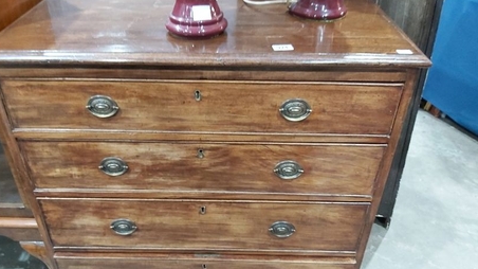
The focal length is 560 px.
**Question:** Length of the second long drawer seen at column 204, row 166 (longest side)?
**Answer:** approx. 0.79 m

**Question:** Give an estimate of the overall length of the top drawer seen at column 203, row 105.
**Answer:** approx. 0.81 m

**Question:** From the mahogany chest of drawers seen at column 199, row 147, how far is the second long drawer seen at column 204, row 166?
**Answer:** approx. 0.05 m

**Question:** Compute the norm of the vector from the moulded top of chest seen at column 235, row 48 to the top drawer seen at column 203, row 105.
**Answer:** approx. 0.13 m

